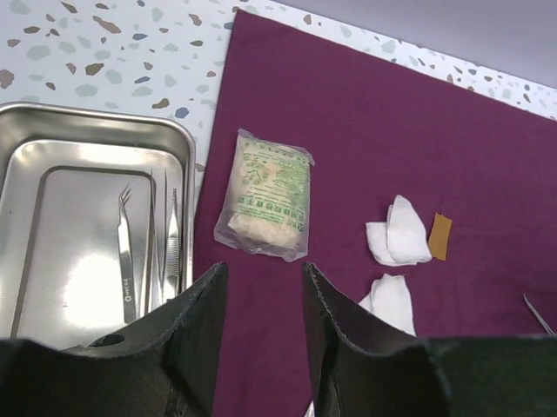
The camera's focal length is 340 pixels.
Input: Which is the more faraway one, pixel 148,238 or pixel 129,69? Tell me briefly.
Output: Of pixel 148,238 and pixel 129,69, the one with the larger depth is pixel 129,69.
Input: How far apart are pixel 129,69 and pixel 309,90 in real space, point to point in centimeters? Tell me briefly.
Output: A string stretched from pixel 129,69 to pixel 309,90 would measure 20.4 centimeters.
Input: Does pixel 29,252 lie farther from the camera than pixel 523,321?
Output: No.
Input: From where this photo was taken, how far away is pixel 93,236 in centimeters? Tell me briefly.
Output: The z-distance from the camera to pixel 93,236 is 28.6 centimeters.
Input: From pixel 93,236, how far is pixel 359,96 in centimeters? Tell me briefly.
Output: Measured point to point, pixel 93,236 and pixel 359,96 are 34.7 centimeters apart.
Input: What's the range from the camera to pixel 359,96 in centimeters? Tell me briefly.
Output: The distance from the camera to pixel 359,96 is 44.1 centimeters.
Input: what depth is pixel 309,90 at
(in centimeters) Tell me briefly.
Output: The camera sees pixel 309,90 at a depth of 41.7 centimeters.
